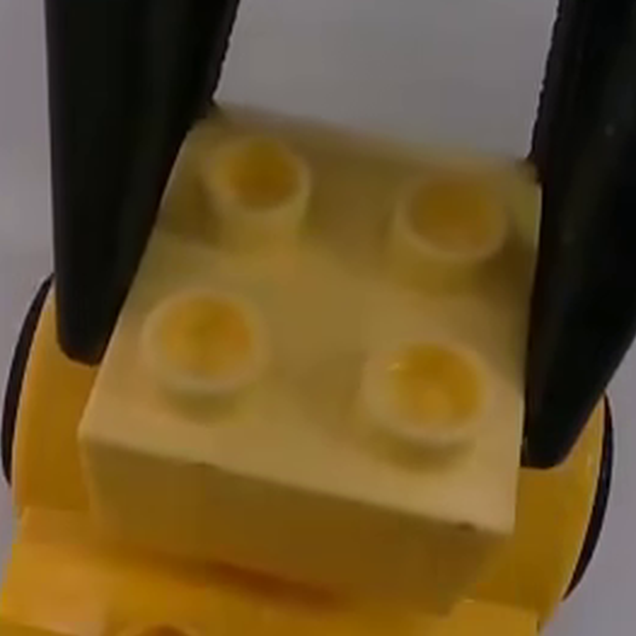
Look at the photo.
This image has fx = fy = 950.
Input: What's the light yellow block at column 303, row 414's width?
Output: 32 mm
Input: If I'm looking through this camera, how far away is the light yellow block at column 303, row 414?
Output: 72 mm
